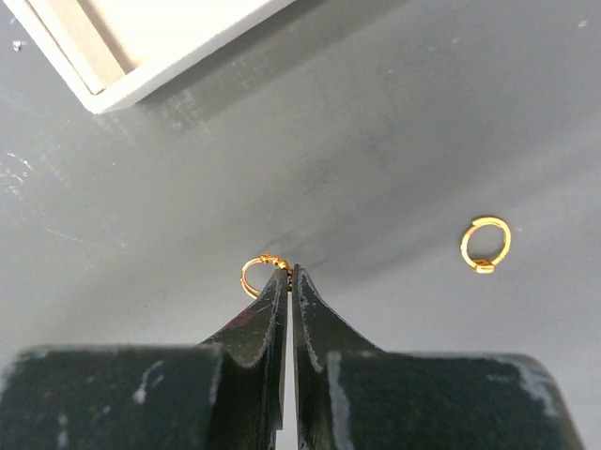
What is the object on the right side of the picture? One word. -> Ring
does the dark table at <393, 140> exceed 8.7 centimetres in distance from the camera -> yep
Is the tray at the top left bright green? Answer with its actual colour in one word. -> White
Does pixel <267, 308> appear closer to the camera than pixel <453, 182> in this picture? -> yep
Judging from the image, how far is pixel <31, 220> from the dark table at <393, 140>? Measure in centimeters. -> That's roughly 15.8 centimetres.
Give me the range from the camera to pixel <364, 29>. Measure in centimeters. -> 12.7 centimetres or so.
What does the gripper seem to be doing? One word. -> Grasping
